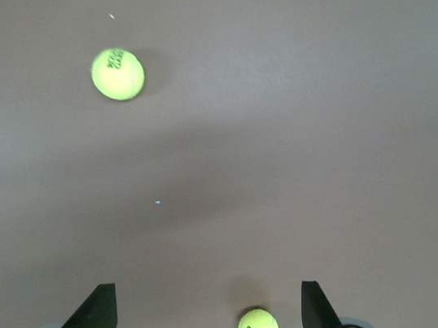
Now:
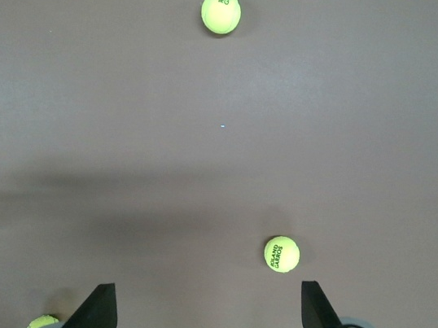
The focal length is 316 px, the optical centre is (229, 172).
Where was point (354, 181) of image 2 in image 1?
[326, 230]
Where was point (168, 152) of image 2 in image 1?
[102, 243]
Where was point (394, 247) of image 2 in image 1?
[386, 289]
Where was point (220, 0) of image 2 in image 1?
[109, 65]
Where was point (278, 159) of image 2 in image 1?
[231, 225]
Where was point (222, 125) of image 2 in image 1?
[157, 201]
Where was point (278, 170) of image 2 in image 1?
[234, 236]
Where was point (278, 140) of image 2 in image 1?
[227, 203]
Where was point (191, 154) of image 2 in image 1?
[129, 240]
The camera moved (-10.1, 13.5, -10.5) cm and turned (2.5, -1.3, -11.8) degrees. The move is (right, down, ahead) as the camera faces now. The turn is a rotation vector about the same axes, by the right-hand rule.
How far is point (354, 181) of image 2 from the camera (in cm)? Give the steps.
Same point in image 1: (326, 230)
Lens distortion: small
With the camera's turn undone = (326, 230) rotated by (-2.5, 1.3, 11.8) degrees = (319, 264)
Disparity in y = 264 - 181 = 83 px
Pixels from centre = 264 - 172 = 92 px
Depth = (focal length * move down - pixels from centre * move ahead) / disparity = (316 * 13.5 - 92 * (-10.5)) / 83 = (4266 - (-966)) / 83 = 5232 / 83 = 63.0 cm
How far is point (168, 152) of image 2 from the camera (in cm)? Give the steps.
Same point in image 1: (102, 243)
Lens distortion: small
With the camera's turn undone = (102, 243) rotated by (-2.5, 1.3, 11.8) degrees = (96, 230)
Disparity in y = 230 - 152 = 78 px
Pixels from centre = 230 - 172 = 58 px
Depth = (focal length * move down - pixels from centre * move ahead) / disparity = (316 * 13.5 - 58 * (-10.5)) / 78 = (4266 - (-609)) / 78 = 4875 / 78 = 62.5 cm
